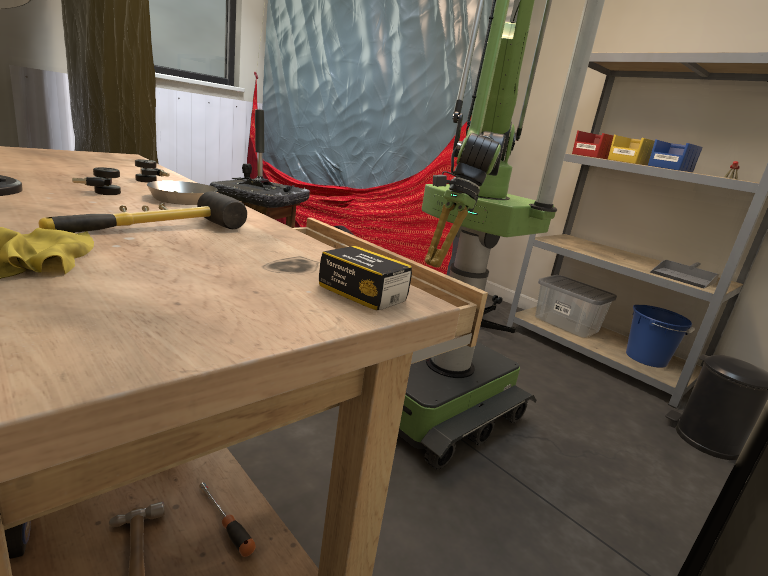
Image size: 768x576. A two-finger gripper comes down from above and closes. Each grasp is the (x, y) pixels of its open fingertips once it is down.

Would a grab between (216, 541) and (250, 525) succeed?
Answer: Yes

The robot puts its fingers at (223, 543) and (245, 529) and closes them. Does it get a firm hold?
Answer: Yes

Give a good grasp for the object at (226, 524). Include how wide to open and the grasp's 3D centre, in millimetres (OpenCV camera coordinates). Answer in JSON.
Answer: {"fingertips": [[227, 553], [251, 532]], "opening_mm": 64, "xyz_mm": [-300, 529, 953]}

